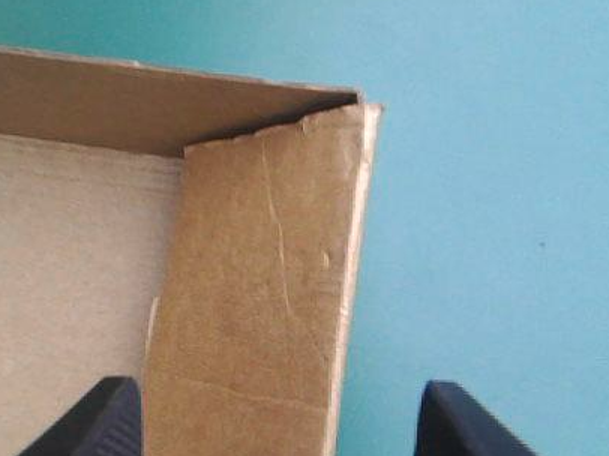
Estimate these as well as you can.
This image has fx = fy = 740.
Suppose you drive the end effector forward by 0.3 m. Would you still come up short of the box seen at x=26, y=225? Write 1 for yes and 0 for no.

0

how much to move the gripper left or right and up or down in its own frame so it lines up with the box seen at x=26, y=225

It's 10.2 cm to the left and 3.0 cm down in the gripper's frame.

